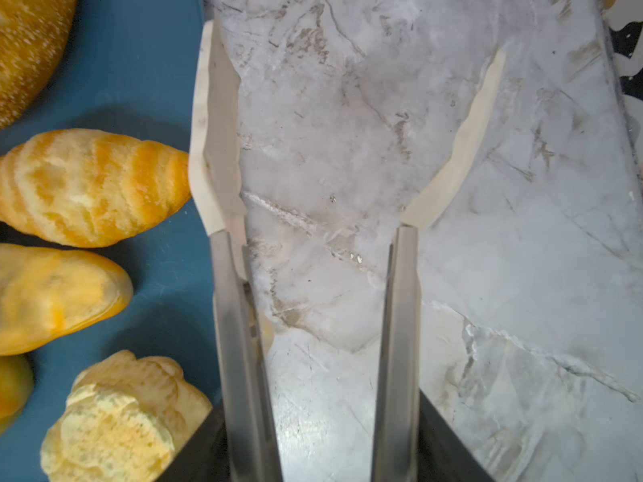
pixel x=562, y=28 depth (from camera) (millimeters) = 205
pixel x=510, y=139 depth from viewpoint (millimeters) = 202
pixel x=590, y=244 camera range (millimeters) = 200
Euclidean pixel x=430, y=50–pixel x=501, y=199 (millimeters) = 119
lens-to-pixel x=550, y=356 distance (millimeters) = 198
